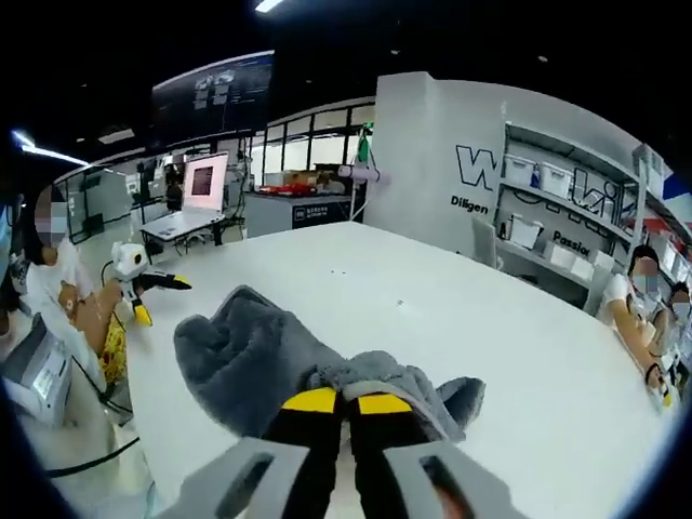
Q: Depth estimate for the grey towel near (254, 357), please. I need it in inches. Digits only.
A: 12.7
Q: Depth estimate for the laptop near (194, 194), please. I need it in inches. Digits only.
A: 29.4
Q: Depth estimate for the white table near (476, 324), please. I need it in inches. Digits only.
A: 18.7
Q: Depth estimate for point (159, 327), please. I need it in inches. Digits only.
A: 13.9
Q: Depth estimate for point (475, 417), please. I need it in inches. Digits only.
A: 10.0
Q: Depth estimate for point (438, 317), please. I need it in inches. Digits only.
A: 19.6
